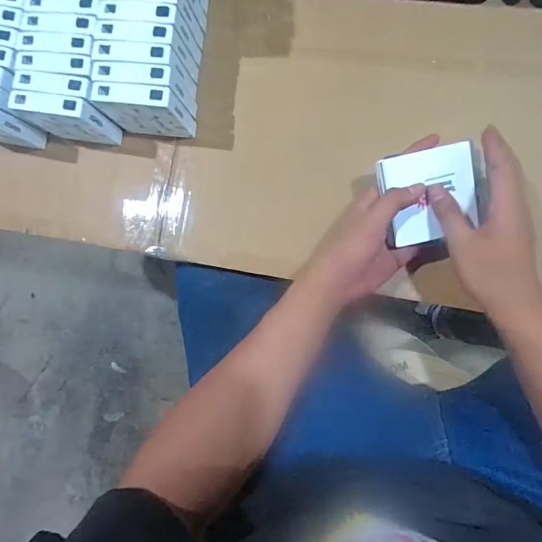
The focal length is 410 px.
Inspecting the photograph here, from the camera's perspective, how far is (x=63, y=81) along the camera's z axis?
42.3cm

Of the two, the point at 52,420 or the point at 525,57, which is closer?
the point at 525,57

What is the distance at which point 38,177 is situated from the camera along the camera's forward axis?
526 millimetres

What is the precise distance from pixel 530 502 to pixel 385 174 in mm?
318

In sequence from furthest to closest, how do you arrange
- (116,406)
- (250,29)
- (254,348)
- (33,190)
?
(116,406)
(33,190)
(250,29)
(254,348)

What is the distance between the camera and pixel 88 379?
50.69 inches

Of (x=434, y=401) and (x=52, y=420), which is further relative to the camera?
(x=52, y=420)

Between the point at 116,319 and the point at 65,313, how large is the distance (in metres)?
0.165

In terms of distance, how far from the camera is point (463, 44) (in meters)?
0.454

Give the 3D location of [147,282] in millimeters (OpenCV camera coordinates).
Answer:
(-390, 38, 1285)

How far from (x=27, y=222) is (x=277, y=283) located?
0.338 metres

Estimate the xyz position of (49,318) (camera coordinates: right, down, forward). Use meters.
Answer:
(-0.711, 0.153, 1.301)

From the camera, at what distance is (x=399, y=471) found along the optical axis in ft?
1.216

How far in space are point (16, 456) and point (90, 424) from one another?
27.9 cm

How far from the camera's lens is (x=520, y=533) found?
326mm

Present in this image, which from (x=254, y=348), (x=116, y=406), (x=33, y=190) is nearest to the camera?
(x=254, y=348)

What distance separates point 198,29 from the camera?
0.469 m

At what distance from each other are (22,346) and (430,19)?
1.411 meters

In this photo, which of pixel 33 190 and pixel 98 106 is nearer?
pixel 98 106

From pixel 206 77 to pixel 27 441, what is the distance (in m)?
1.346

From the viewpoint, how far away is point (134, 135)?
19.87 inches

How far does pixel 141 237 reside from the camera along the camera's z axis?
0.502 m

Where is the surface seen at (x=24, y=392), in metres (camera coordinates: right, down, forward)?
(-0.799, 0.394, 1.314)
